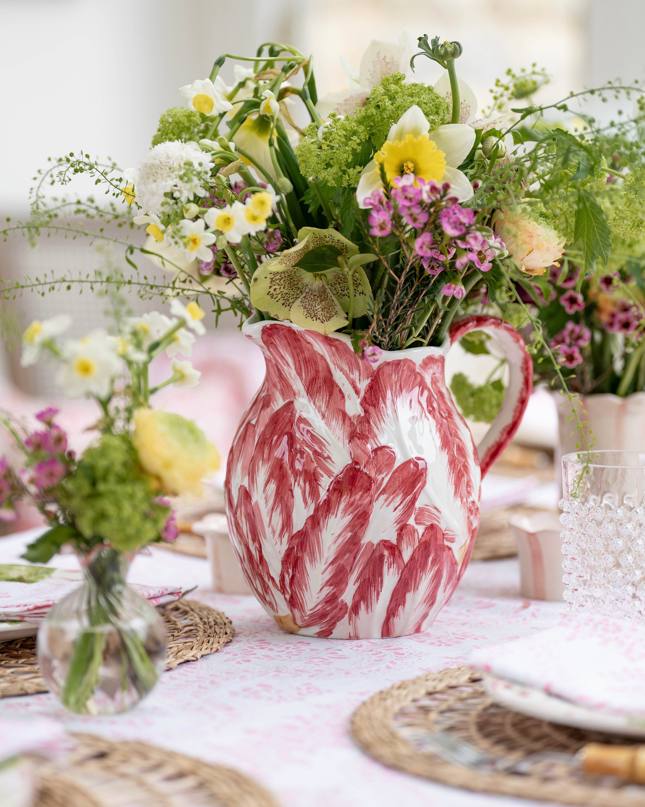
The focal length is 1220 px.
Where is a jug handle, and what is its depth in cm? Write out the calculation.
Location: (513, 389)
Edge pixels: (485, 473), (495, 316)
Apparent size = √((495 − 485)² + (473 − 316)²) = 157 px
Real size ≈ 12.3 cm
Depth = focal length × real size / apparent size = 1220 × 12.3 / 157 = 95.6 cm
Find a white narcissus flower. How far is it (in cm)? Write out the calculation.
Location: (421, 155)
Edge pixels: (363, 168), (474, 141)
Apparent size = √((474 − 363)² + (168 − 141)²) = 114 px
Real size ≈ 7.3 cm
Depth = focal length × real size / apparent size = 1220 × 7.3 / 114 = 78.1 cm
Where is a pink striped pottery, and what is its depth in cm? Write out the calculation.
Location: (359, 481)
Edge pixels: (308, 633), (455, 324)
Apparent size = √((455 − 308)² + (633 − 324)²) = 342 px
Real size ≈ 23.8 cm
Depth = focal length × real size / apparent size = 1220 × 23.8 / 342 = 84.9 cm
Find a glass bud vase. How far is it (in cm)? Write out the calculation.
Location: (102, 640)
Edge pixels: (96, 712), (110, 548)
Apparent size = √((110 − 96)² + (712 − 548)²) = 165 px
Real size ≈ 9.6 cm
Depth = focal length × real size / apparent size = 1220 × 9.6 / 165 = 71.0 cm
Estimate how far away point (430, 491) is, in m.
0.849
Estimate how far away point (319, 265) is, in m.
0.816
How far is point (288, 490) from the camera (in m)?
0.843
